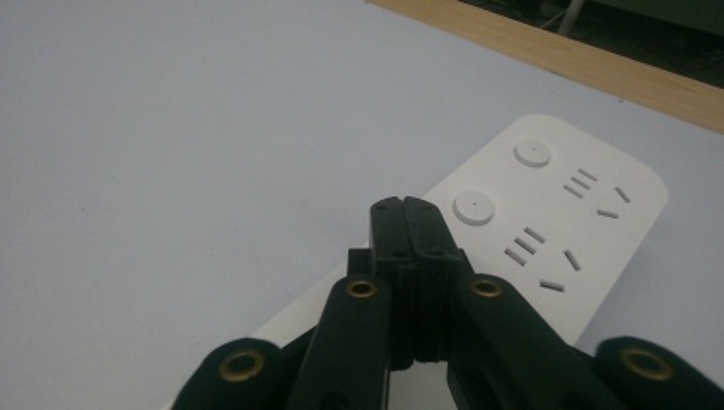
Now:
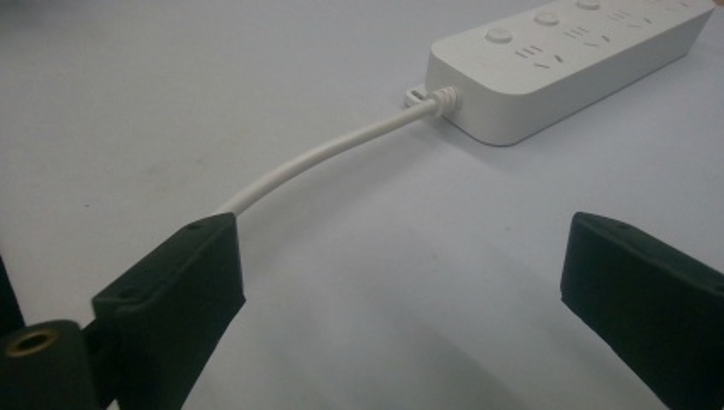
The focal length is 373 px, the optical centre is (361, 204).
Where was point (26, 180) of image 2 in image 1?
out of view
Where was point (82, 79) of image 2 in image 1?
out of view
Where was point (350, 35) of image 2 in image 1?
[79, 251]
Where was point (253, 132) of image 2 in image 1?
out of view
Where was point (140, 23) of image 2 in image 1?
out of view
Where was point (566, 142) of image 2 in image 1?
out of view
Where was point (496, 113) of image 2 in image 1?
out of view
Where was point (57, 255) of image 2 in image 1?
out of view
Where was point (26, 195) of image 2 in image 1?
out of view
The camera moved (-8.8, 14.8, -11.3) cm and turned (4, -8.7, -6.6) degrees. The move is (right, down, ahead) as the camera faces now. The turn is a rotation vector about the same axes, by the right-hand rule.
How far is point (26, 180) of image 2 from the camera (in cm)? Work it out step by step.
Match in image 1: out of view, so can't triangulate
Depth ≈ 18.1 cm
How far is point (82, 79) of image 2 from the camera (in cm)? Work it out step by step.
Match in image 1: out of view, so can't triangulate
Depth ≈ 24.5 cm
